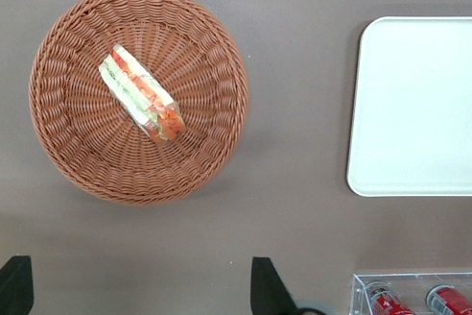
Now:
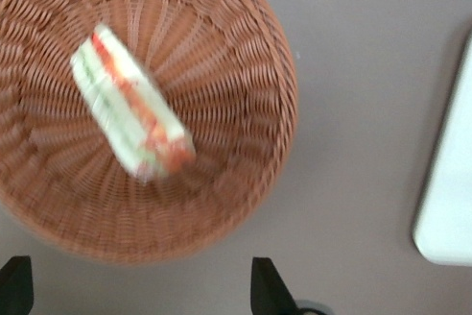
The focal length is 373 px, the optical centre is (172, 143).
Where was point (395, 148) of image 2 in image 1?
[324, 116]
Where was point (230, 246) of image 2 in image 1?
[216, 196]
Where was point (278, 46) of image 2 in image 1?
[231, 49]
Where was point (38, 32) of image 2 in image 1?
[76, 52]
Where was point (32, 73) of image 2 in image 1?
[72, 79]
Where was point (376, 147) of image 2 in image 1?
[310, 116]
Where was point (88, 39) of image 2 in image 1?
[109, 55]
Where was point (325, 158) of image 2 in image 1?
[276, 126]
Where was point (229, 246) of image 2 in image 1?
[215, 196]
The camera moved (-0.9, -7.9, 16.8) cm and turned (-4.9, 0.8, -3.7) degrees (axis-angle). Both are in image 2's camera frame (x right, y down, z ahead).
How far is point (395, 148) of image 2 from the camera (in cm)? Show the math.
Same point in image 1: (324, 116)
Lens distortion: small
With the camera's turn undone = (324, 116) rotated by (4.9, -0.8, 3.7) degrees = (322, 94)
Disparity in x = 322 - 395 = -73 px
Pixels from centre = 322 - 172 = 150 px
Depth = (focal length * move right - pixels from centre * move ahead) / disparity = (373 * (-0.9) - 150 * 16.8) / (-73) = (-335.7 - 2520) / (-73) = -2855.7 / (-73) = 39.1 cm
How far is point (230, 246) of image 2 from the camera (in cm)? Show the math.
Same point in image 1: (216, 196)
Lens distortion: small
With the camera's turn undone = (216, 196) rotated by (4.9, -0.8, 3.7) degrees = (208, 166)
Disparity in y = 166 - 246 = -80 px
Pixels from centre = 166 - 143 = 23 px
Depth = (focal length * move down - pixels from centre * move ahead) / disparity = (373 * (-7.9) - 23 * 16.8) / (-80) = (-2946.7 - 386.4) / (-80) = -3333.1 / (-80) = 41.7 cm
